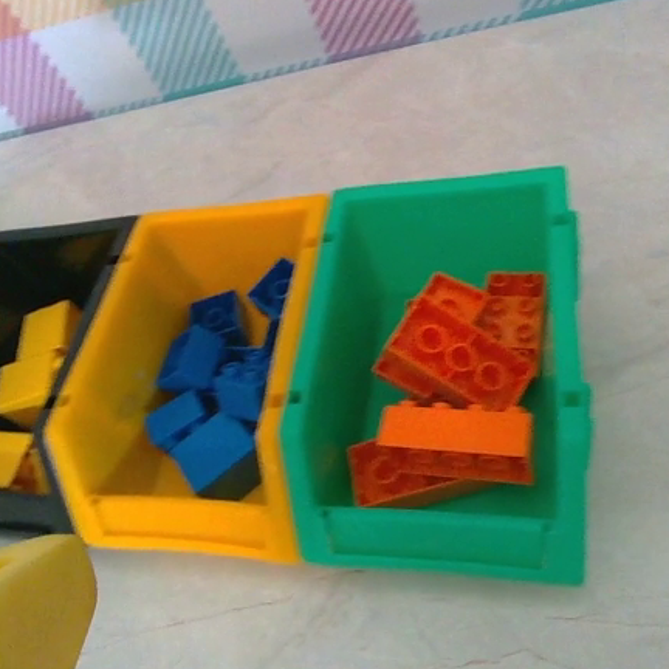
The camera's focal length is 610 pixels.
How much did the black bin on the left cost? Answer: Can't tell from the photo.
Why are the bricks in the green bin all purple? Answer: The bricks in the green bin are orange, not purple.
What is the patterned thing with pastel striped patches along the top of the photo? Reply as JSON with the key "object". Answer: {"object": "checked cloth"}
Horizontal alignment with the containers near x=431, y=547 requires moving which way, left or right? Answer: right
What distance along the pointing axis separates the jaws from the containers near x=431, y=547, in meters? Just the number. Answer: 0.113
